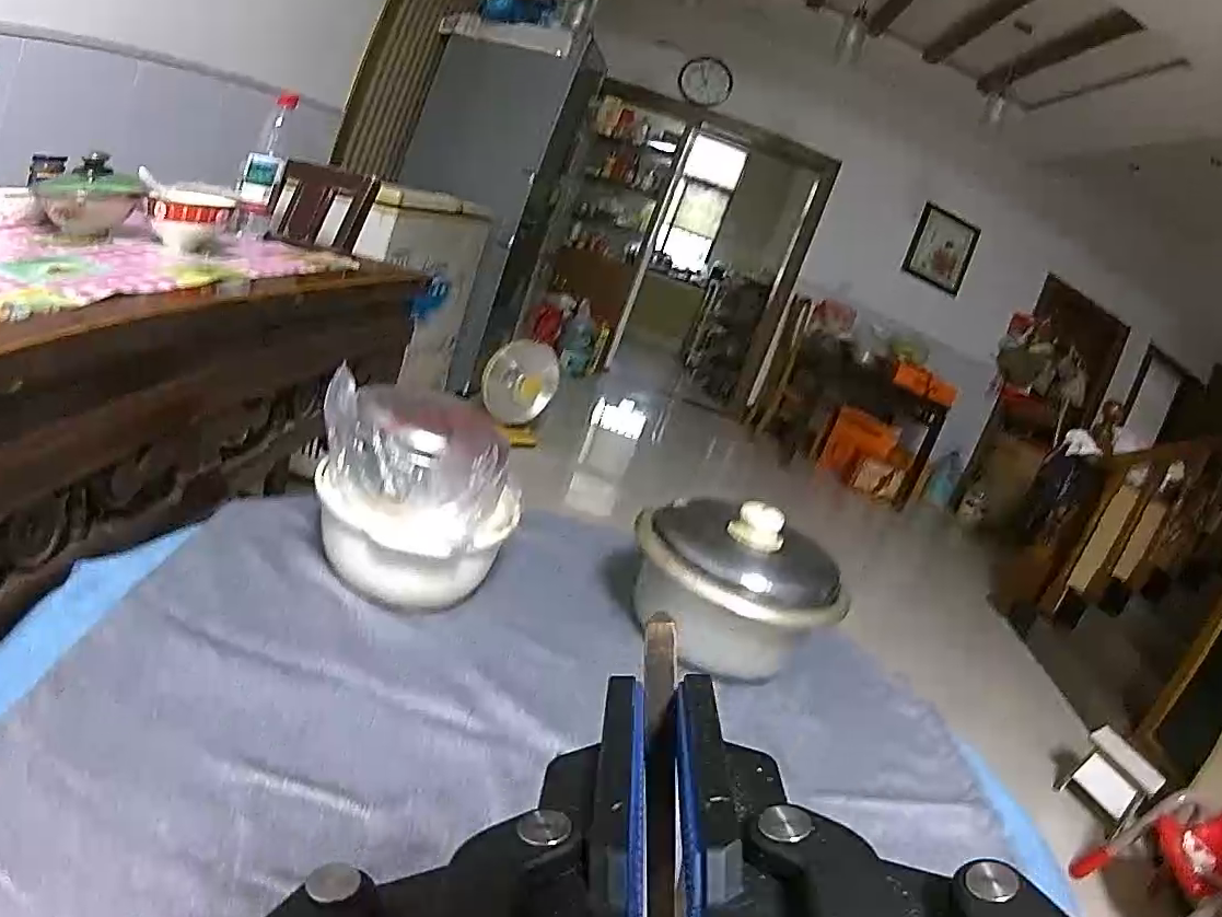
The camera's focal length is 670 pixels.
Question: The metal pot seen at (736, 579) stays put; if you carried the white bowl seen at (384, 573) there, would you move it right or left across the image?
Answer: Right.

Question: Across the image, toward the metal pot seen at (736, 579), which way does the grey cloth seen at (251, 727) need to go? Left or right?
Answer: Right.

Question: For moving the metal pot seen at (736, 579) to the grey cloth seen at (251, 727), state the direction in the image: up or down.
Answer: Down.

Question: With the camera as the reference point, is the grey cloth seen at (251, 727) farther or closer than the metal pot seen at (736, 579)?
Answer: Closer.

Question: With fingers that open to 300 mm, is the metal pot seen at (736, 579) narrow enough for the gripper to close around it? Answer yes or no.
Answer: Yes.

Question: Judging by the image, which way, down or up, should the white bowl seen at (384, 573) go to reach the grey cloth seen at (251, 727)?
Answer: Down.

